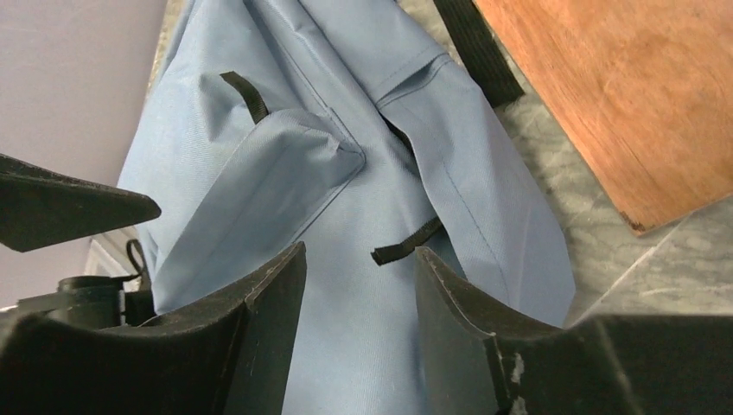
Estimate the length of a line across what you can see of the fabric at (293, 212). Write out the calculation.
Physical size ≈ 26.8 cm
Opposite edges: (154, 296), (485, 99)
Apparent size = sqrt((485 - 154)^2 + (296 - 99)^2) = 385 px
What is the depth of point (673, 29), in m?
0.203
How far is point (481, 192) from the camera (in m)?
0.192
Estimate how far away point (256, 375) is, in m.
0.088
